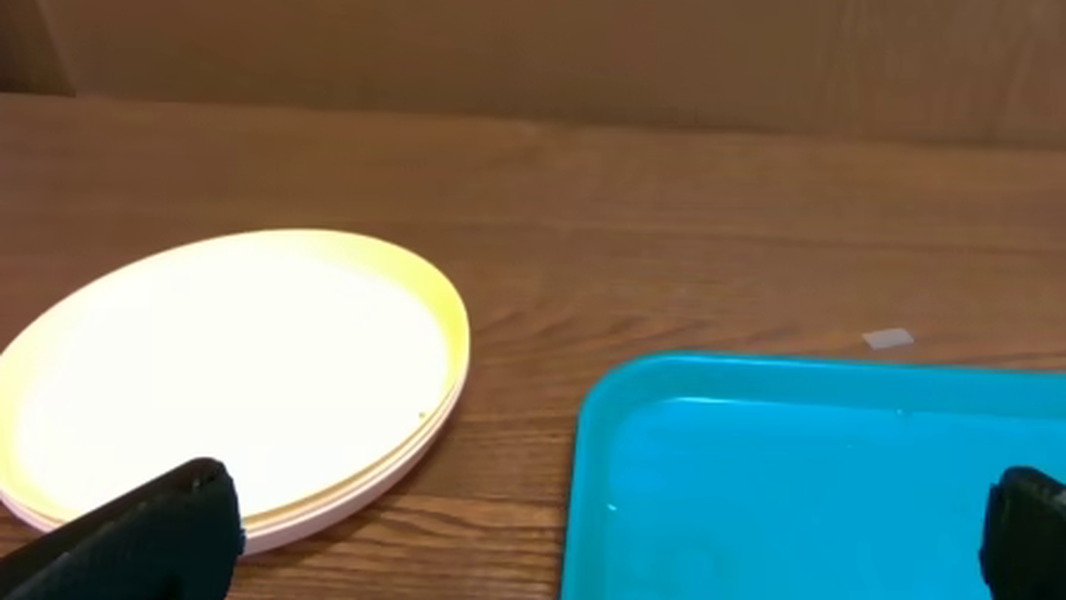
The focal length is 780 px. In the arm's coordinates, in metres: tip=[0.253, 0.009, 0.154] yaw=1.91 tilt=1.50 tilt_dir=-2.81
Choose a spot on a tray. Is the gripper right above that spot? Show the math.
Tray: pixel (848, 441)
Spot straight below the gripper: below the picture
Error right in the picture ~ 0.111 m
Error up in the picture ~ 0.174 m
Picture right, in the arm's axes = (cos(yaw), sin(yaw)) = (cos(1.91), sin(1.91)) = (-0.333, 0.943)
Picture up, in the arm's axes = (-sin(yaw), cos(yaw)) = (-0.943, -0.333)
Move = error right * picture right + error up * picture up = 0.111 * (-0.333, 0.943) + 0.174 * (-0.943, -0.333) = (-0.201, 0.047) m
New position = tip + move = (0.253, 0.009) + (-0.201, 0.047) = (0.052, 0.056) m
Distance to move = sqrt((-0.201)**2 + 0.047**2) = 0.206 m
Lined up (within 0.02 m)? 0.206 >= 0.02, so no
